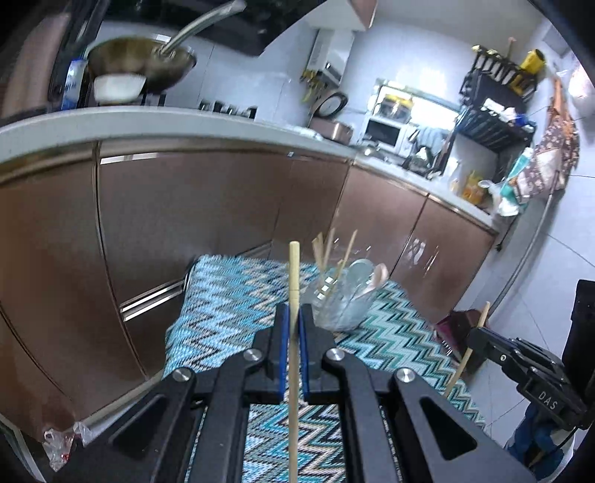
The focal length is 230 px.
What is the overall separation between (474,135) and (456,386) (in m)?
1.551

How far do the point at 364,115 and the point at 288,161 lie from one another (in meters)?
1.278

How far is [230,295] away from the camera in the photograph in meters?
0.464

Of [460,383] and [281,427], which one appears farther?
[460,383]

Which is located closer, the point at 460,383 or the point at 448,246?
the point at 460,383

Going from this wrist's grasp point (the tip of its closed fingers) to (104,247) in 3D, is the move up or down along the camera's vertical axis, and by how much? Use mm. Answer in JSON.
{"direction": "up", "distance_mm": 41}

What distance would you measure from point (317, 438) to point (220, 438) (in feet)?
0.998

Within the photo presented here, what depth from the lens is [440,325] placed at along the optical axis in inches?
32.62

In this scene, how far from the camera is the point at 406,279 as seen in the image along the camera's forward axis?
3.908ft

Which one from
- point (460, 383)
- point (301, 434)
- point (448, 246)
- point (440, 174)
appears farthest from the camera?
point (440, 174)

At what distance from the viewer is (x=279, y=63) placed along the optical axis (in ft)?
3.414

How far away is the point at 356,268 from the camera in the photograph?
42.7 cm

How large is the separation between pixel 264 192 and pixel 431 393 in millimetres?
647

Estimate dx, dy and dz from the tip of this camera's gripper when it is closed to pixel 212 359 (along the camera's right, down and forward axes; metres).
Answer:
(-0.133, 0.142, 0.193)

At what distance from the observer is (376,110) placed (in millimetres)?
1443

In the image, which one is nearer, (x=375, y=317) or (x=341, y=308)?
(x=341, y=308)

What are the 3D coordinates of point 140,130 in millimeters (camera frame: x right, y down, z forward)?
(-240, -188, 260)

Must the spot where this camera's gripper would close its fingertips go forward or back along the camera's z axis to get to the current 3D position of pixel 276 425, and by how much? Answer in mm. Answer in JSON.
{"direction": "forward", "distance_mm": 124}

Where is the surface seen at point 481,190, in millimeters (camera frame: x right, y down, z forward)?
(1286, -418, 1142)

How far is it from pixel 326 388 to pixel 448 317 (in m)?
1.072

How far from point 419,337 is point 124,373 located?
0.787 m

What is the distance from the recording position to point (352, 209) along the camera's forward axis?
124.8 cm

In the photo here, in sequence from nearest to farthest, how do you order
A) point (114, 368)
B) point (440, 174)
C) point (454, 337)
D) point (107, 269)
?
point (107, 269) < point (114, 368) < point (454, 337) < point (440, 174)

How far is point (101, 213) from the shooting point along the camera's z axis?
0.270m

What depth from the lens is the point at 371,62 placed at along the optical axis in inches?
51.21

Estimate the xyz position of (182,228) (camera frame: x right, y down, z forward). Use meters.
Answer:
(-0.242, -0.048, 0.449)

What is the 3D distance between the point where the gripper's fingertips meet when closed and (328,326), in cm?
33.3
